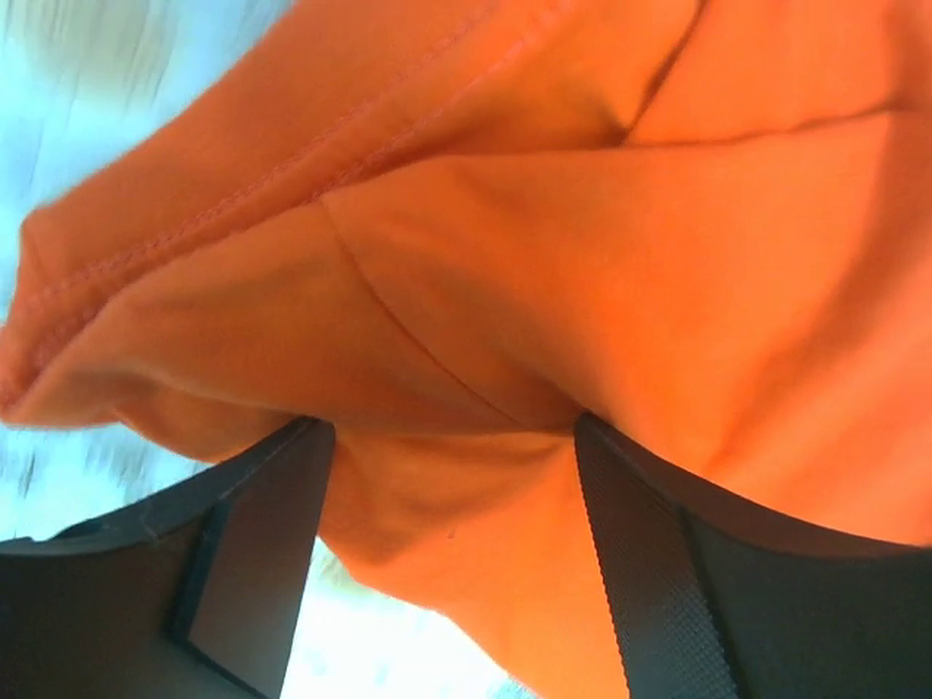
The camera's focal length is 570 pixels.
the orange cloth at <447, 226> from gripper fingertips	56mm
